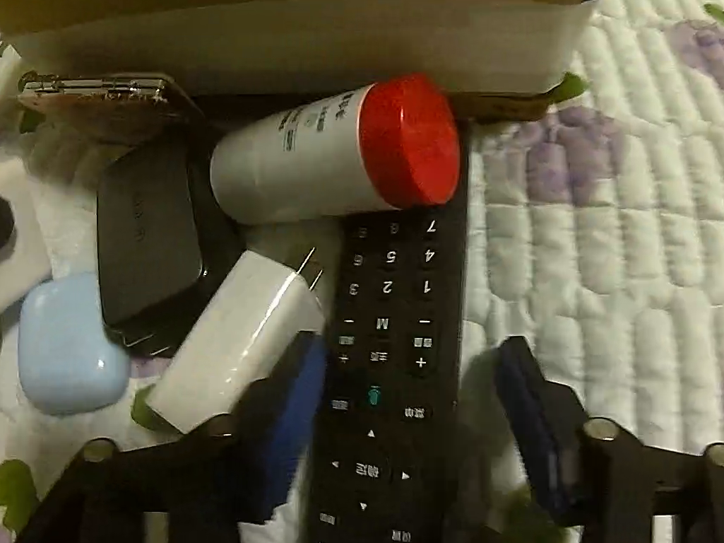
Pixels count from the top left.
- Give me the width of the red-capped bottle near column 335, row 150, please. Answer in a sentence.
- To grasp the red-capped bottle near column 335, row 150, the gripper must open about 3 cm.
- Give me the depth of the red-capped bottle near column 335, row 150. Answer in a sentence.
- The red-capped bottle near column 335, row 150 is at a depth of 11 cm.
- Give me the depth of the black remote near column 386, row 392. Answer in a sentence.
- The black remote near column 386, row 392 has a depth from the camera of 11 cm.
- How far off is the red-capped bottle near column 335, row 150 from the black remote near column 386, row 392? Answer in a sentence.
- From the black remote near column 386, row 392 to the red-capped bottle near column 335, row 150 it is 6 cm.
